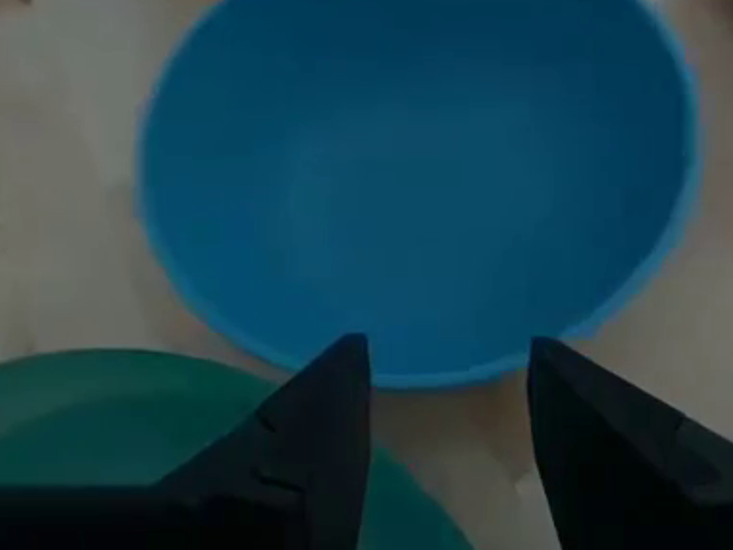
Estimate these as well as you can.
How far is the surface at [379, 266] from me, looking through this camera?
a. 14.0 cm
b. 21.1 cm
b. 21.1 cm

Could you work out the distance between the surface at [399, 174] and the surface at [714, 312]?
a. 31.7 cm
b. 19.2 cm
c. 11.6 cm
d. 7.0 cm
c. 11.6 cm

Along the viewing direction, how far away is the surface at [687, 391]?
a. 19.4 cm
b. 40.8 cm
a. 19.4 cm

